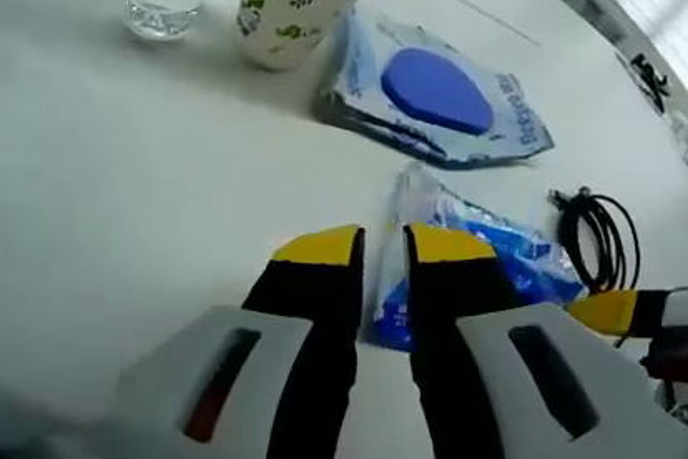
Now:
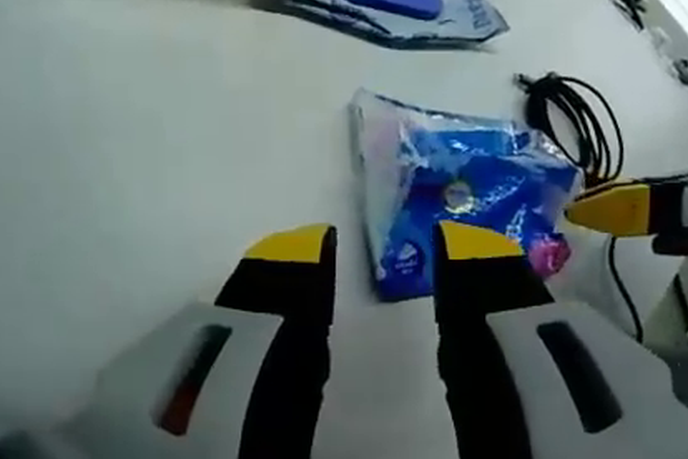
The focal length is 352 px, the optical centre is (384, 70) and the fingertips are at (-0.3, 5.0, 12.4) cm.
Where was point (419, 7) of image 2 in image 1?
[473, 122]
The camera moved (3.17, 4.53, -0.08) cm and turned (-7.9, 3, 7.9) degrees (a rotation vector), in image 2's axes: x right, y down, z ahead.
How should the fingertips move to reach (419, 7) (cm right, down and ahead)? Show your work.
Match in image 1: (473, 122)
Lens distortion: small
Corrected for the turn = (473, 122) rotated by (7.9, -3, -7.9) degrees = (456, 62)
Disparity in y = 62 - 7 = 55 px
Pixels from centre = 62 - 70 = -8 px
Depth = (focal length * move down - pixels from centre * move ahead) / disparity = (352 * 4.53 - (-8) * (-0.08)) / 55 = (1594.56 - 0.64) / 55 = 1593.92 / 55 = 29.0 cm
Right of the camera = (x - centre x) * depth / focal length = (419 - 384) * 29.0 / 352 = 2.9 cm
Down from the camera = (y - centre y) * depth / focal length = (7 - 70) * 29.0 / 352 = -5.2 cm
Offset = (right, down, depth) - fingertips = (2.9, -5.2, 29.0) - (-0.3, 5.0, 12.4) = (3.2, -10.2, 16.6) cm
Between the fingers? no
